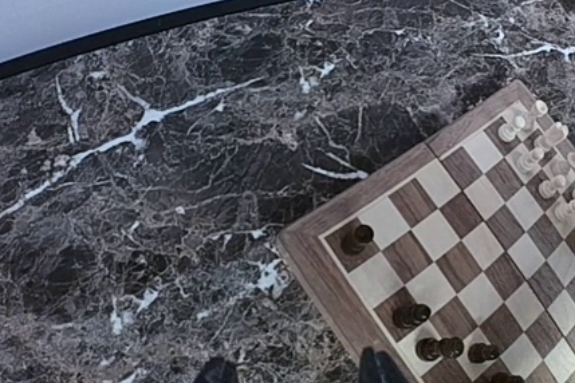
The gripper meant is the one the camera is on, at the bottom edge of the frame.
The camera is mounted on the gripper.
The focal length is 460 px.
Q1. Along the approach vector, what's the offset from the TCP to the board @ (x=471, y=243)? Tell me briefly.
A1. 21 cm more.

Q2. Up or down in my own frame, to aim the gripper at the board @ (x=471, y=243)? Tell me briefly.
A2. Go down.

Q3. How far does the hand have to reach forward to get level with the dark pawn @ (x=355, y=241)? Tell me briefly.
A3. Close to 18 cm.

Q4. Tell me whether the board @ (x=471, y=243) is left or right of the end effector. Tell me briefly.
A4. Right, I think.

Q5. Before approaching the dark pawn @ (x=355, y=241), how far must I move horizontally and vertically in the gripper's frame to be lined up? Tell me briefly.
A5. It's 4 cm right and 10 cm down.

